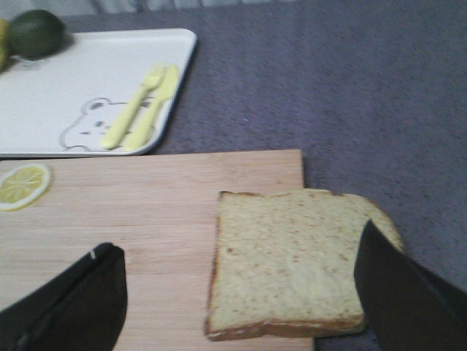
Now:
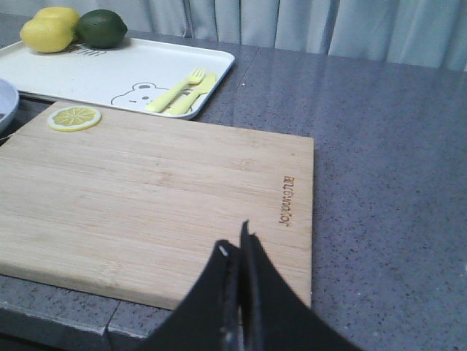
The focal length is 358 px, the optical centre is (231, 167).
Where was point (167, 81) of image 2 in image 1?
[122, 90]
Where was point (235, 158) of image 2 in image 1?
[212, 205]
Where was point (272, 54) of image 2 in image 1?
[240, 14]
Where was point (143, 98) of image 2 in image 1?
[97, 125]
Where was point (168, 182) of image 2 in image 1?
[139, 264]
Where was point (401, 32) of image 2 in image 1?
out of view
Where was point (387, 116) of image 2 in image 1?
[384, 84]
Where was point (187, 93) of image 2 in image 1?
[147, 103]
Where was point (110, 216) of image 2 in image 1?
hidden
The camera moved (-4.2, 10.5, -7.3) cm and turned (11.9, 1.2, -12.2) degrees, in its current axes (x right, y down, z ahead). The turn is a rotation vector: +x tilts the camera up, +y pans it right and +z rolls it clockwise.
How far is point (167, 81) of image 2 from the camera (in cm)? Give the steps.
Match in image 1: (122, 90)
Lens distortion: small
Corrected for the turn = (122, 90) rotated by (-11.9, -1.2, 12.2) degrees = (128, 143)
Shift in y = 143 - 81 = 62 px
Pixels from centre = 143 - 167 = -24 px
Depth = (focal length · move down - pixels from centre · move ahead) / shift = (358 · 10.5 - (-24) · (-7.3)) / 62 = (3759 - 175.2) / 62 = 3583.8 / 62 = 57.8 cm
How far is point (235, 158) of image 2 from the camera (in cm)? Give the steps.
Match in image 1: (212, 205)
Lens distortion: small
Corrected for the turn = (212, 205) rotated by (-11.9, -1.2, 12.2) degrees = (187, 277)
Shift in y = 277 - 158 = 119 px
Pixels from centre = 277 - 167 = 110 px
Depth = (focal length · move down - pixels from centre · move ahead) / shift = (358 · 10.5 - 110 · (-7.3)) / 119 = (3759 - (-803)) / 119 = 4562 / 119 = 38.3 cm
